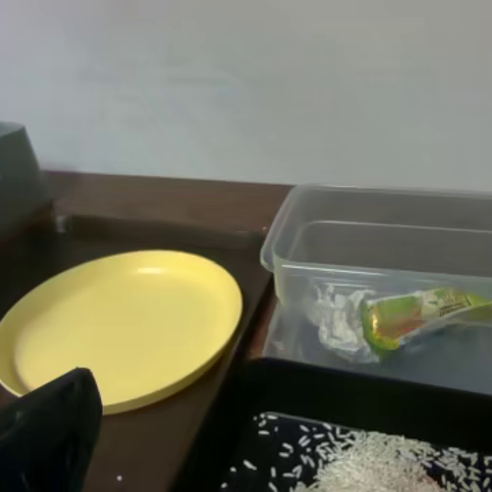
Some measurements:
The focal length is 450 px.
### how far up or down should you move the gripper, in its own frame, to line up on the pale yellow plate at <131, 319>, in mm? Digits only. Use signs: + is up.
-138

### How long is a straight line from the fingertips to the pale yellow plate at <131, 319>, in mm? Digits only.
310

